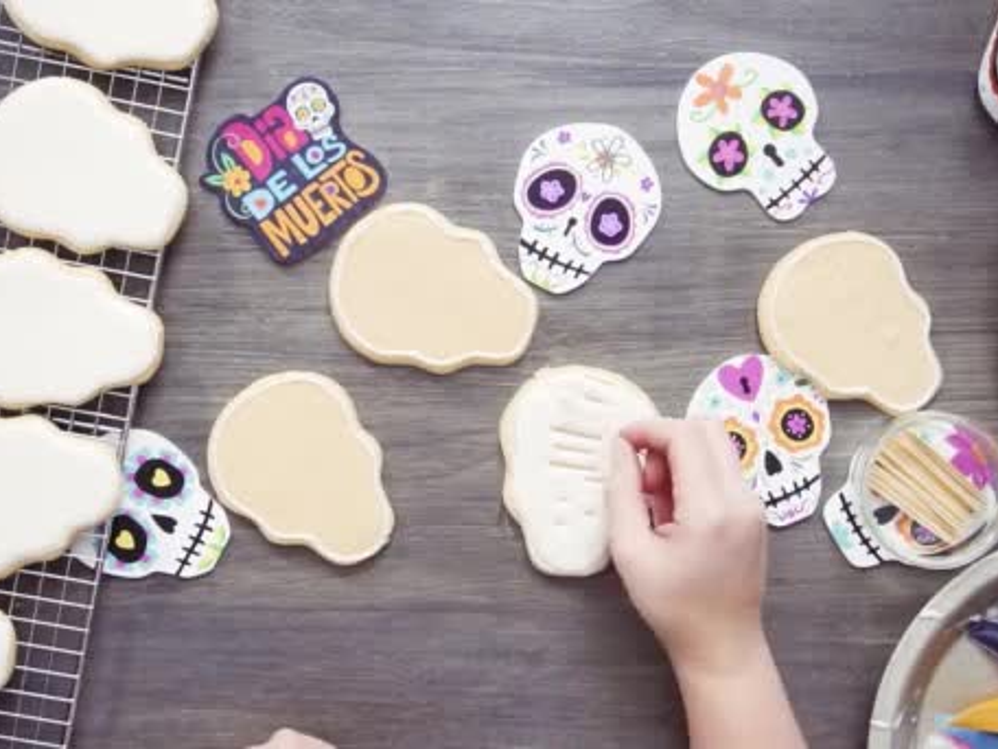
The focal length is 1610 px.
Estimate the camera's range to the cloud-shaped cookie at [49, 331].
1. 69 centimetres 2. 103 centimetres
1.

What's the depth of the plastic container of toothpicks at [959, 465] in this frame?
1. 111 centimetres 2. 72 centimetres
2.

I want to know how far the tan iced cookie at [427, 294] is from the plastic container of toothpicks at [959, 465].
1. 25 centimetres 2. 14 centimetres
1.

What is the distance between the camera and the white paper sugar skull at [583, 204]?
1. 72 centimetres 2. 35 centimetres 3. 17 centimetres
1.

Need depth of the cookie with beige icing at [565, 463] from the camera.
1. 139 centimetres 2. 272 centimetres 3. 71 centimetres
3.

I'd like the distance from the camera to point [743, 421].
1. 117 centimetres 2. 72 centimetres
2.

